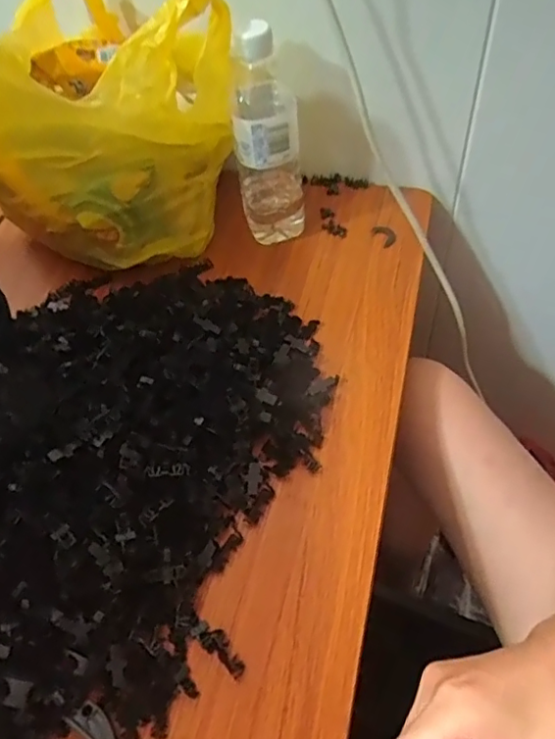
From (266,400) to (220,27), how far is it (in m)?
0.322

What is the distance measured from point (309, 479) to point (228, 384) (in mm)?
103

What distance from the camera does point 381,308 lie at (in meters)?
0.562

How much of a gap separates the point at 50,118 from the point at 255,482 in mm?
348

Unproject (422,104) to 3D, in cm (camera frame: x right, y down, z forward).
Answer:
(16.0, -29.3, 62.7)

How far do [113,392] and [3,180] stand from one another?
269 millimetres

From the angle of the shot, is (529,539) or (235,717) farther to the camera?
(529,539)

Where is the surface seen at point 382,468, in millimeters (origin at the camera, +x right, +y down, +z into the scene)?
(89, 83, 480)

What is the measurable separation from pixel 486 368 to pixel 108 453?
0.683 metres

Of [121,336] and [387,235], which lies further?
[387,235]

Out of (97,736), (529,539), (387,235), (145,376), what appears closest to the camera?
(97,736)

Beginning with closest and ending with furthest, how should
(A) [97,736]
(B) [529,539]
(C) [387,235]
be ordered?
(A) [97,736] < (B) [529,539] < (C) [387,235]

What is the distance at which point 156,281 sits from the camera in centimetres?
59.7

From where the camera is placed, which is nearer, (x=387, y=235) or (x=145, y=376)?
(x=145, y=376)

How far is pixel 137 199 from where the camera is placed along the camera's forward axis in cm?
57.0

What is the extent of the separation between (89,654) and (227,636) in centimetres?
9.6

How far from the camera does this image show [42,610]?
15.63 inches

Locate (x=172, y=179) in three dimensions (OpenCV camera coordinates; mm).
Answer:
(-107, -192, 575)

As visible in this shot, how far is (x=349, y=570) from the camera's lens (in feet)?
1.390

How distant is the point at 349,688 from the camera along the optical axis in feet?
1.228

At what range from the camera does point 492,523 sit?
543 millimetres

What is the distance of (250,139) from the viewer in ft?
1.742

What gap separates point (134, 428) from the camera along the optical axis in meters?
0.444
